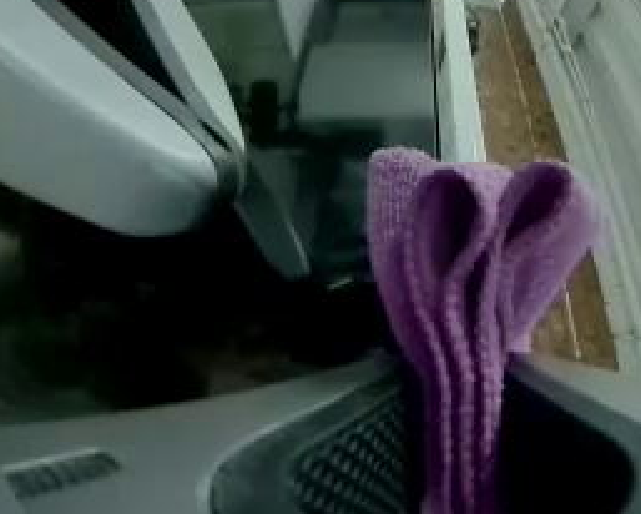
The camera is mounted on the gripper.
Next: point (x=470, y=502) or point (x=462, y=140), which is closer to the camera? Point (x=470, y=502) is closer to the camera.
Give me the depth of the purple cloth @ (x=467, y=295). Approximately 85 mm.
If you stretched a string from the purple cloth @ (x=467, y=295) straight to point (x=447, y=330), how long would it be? It's about 10 mm.
